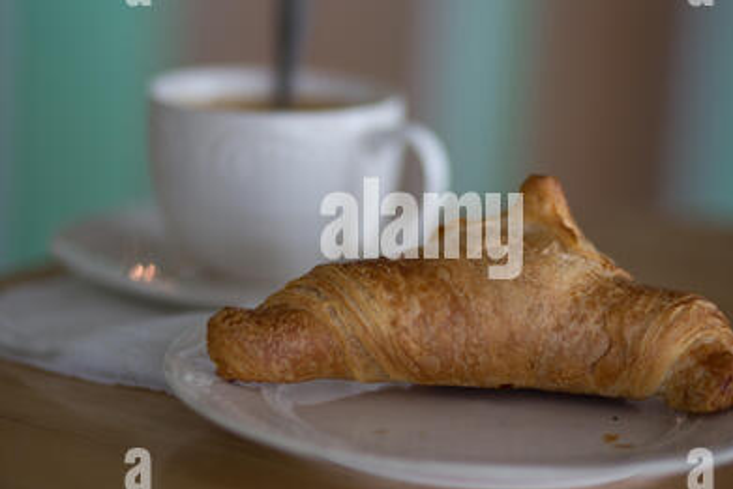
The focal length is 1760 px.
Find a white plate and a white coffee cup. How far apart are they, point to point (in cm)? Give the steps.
White plate: at (480, 426), depth ≈ 48.6 cm
White coffee cup: at (274, 163), depth ≈ 62.8 cm
Difference across the image ≈ 10.5 cm
Depth difference = 62.8 - 48.6 = 14.2 cm
Total distance = √(difference across the image² + depth difference²) = √(10.5² + 14.2²) = 17.7 cm
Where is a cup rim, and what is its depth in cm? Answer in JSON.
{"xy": [261, 85], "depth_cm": 71.9}
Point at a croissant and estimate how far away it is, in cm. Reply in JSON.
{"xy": [493, 323], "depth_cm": 50.4}
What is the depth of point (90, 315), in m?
0.592
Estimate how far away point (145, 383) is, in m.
0.528
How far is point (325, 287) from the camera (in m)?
0.508
